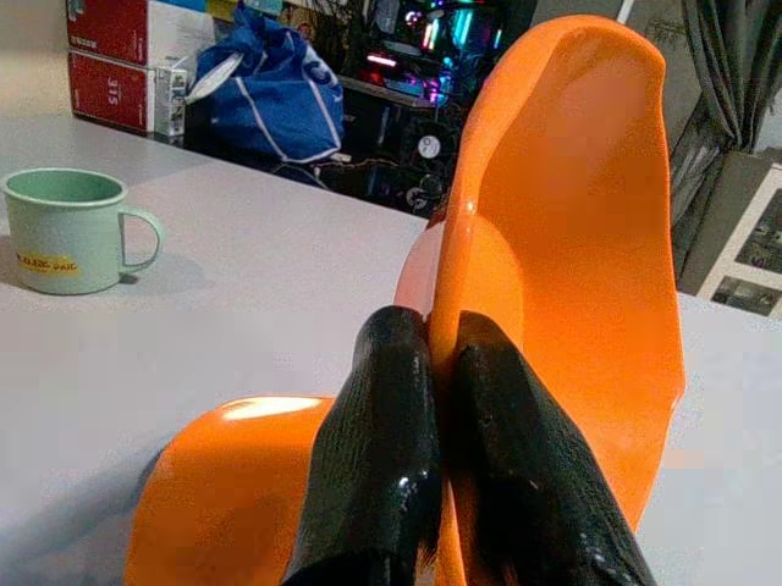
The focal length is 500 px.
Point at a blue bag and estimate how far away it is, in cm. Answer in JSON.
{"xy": [277, 104], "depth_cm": 85.9}
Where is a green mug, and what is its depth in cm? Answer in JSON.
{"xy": [66, 213], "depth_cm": 34.3}
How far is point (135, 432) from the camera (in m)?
0.270
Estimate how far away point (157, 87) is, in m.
0.821
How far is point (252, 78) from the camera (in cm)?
84.9
